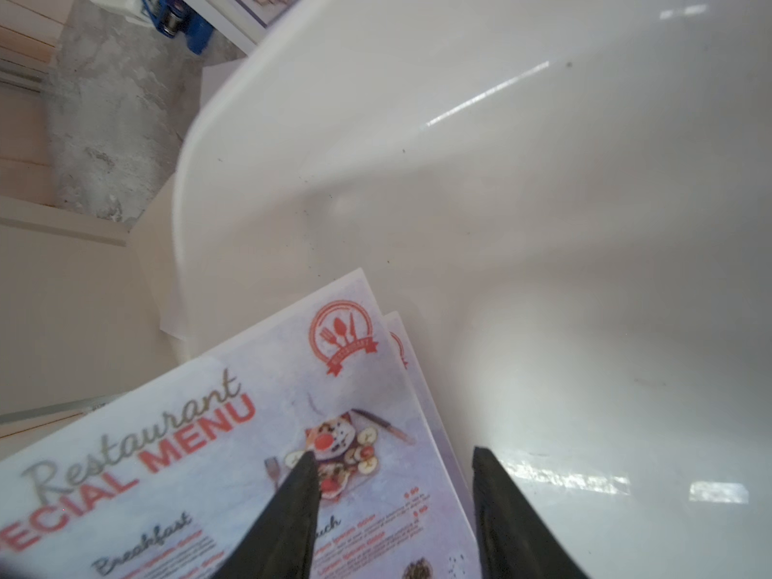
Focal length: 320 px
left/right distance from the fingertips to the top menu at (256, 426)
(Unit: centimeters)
5 centimetres left

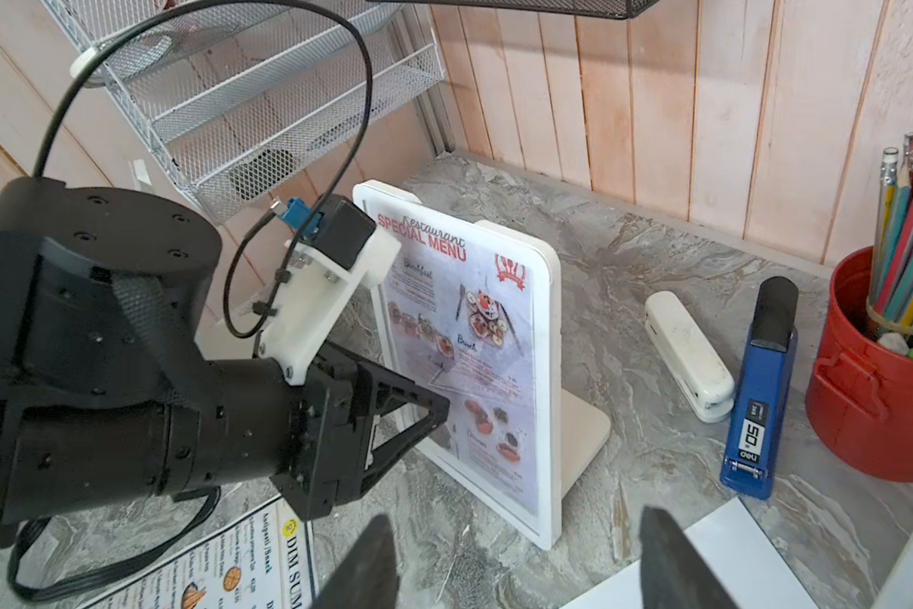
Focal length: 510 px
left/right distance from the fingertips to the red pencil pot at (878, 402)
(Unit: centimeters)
21 centimetres right

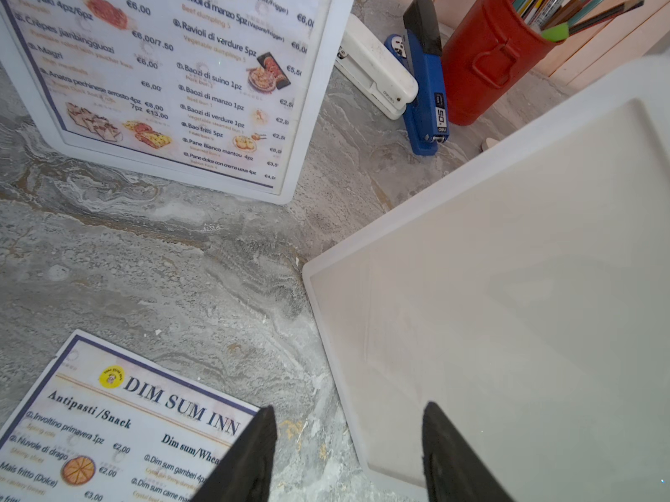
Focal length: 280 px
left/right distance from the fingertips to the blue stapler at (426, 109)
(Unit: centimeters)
8 centimetres right

